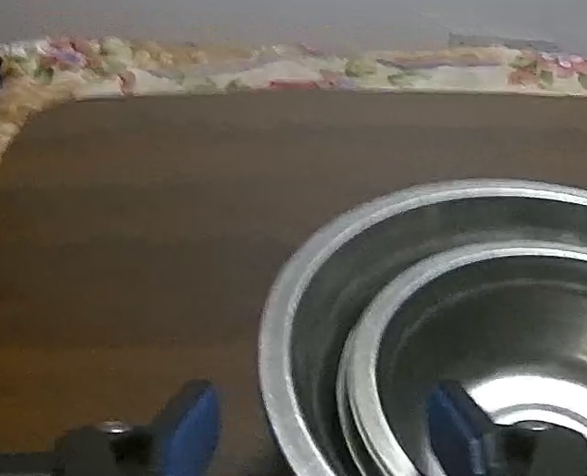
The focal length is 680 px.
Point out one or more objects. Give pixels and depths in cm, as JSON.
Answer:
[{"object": "dark wooden table", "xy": [158, 191], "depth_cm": 40.8}, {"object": "larger bowl", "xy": [312, 300], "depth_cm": 19.2}, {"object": "smaller bowl", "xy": [559, 382], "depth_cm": 21.5}]

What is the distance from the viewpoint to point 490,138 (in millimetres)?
482

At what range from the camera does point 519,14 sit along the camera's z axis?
218.4 cm

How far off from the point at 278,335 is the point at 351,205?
23.1 centimetres

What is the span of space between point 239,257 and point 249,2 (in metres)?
1.968

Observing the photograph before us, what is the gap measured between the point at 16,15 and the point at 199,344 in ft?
7.227

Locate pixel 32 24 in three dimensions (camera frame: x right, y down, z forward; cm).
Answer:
(-91.3, -73.5, 214.2)

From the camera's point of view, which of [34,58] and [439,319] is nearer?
[439,319]

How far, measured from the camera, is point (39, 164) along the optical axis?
0.440 m

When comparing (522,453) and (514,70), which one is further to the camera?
(514,70)

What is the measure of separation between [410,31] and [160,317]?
210.1cm

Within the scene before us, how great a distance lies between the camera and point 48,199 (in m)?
0.398

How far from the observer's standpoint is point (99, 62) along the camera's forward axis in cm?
133.8

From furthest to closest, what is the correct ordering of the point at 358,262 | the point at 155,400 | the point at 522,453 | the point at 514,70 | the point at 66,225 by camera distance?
1. the point at 514,70
2. the point at 66,225
3. the point at 155,400
4. the point at 358,262
5. the point at 522,453

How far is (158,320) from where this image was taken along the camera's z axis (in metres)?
0.305

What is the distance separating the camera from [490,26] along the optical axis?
7.253 ft

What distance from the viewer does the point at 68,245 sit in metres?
0.358

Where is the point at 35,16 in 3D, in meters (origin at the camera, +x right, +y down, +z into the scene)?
(-0.896, -0.759, 2.128)
